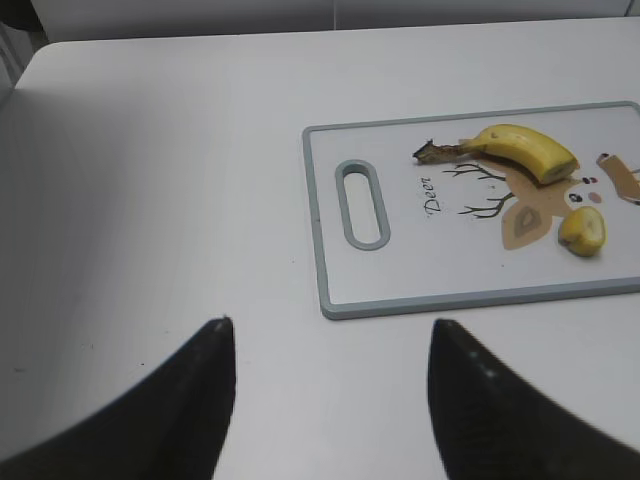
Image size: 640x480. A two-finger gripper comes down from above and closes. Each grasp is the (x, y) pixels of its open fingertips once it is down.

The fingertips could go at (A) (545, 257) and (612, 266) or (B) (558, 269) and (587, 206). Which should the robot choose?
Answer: B

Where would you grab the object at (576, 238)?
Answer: [[544, 233], [608, 243]]

